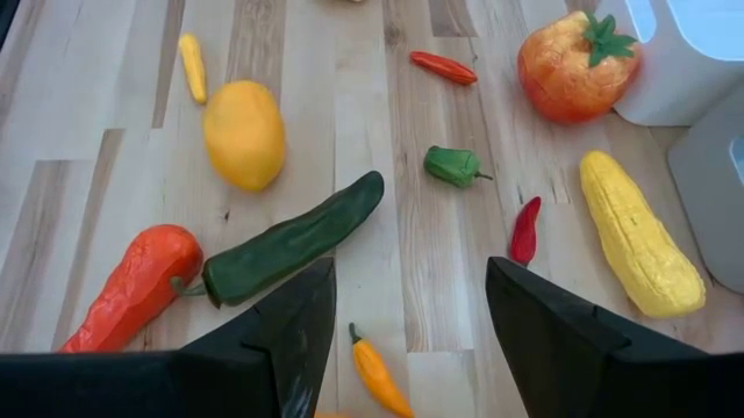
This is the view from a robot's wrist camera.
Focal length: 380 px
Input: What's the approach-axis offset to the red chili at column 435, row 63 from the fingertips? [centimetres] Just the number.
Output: 24.1
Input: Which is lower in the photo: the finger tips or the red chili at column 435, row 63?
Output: the finger tips
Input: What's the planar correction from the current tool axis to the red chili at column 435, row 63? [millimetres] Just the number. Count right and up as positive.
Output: 37, 61
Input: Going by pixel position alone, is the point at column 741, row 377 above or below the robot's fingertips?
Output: below
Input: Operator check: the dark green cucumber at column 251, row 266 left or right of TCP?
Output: left
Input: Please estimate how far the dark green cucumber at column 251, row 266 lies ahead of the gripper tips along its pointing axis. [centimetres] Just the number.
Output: 10.2
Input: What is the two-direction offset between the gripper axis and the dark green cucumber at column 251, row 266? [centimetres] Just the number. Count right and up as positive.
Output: -8.5, -5.4
